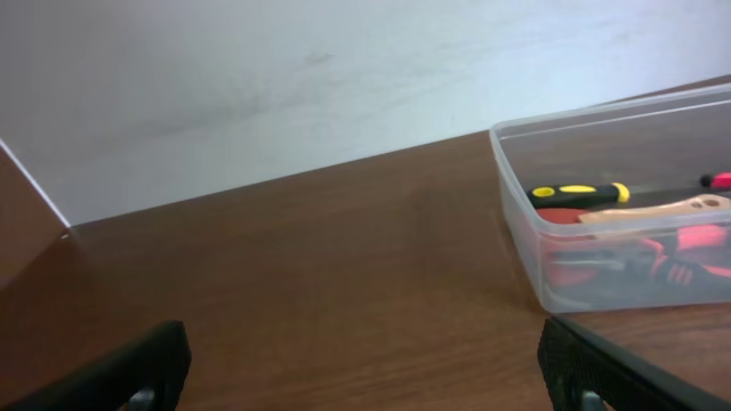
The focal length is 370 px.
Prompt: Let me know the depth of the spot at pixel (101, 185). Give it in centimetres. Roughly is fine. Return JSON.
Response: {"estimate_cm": 63}

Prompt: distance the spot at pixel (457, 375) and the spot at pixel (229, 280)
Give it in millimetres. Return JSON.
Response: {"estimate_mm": 280}

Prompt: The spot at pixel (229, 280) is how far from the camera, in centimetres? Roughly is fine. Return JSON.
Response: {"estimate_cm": 43}

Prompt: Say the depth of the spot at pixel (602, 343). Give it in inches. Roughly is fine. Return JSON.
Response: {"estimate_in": 3}

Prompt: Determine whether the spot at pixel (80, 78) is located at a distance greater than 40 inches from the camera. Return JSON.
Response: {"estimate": false}

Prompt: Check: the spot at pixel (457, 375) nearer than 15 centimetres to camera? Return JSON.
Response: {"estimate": false}

